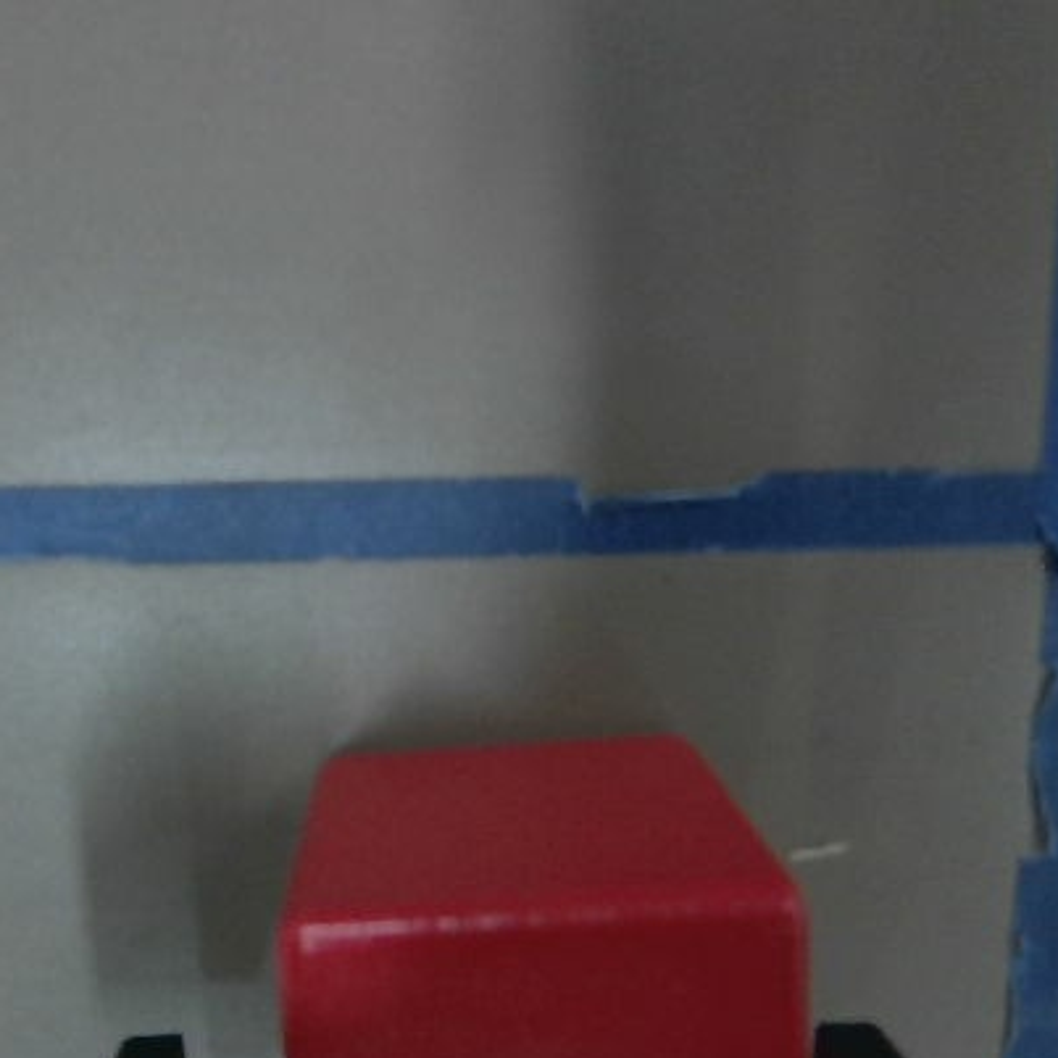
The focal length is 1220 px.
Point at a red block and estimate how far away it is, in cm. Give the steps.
Location: (546, 959)
Edge pixels: (285, 1000), (804, 1000)
Size in pixels = 804 - 285 = 519 px
Actual size ≈ 4.8 cm
Depth = focal length * actual size / size in pixels = 1220 * 4.8 / 519 = 11.3 cm
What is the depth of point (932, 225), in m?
0.145
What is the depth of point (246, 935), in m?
0.165
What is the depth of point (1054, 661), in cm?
15.7
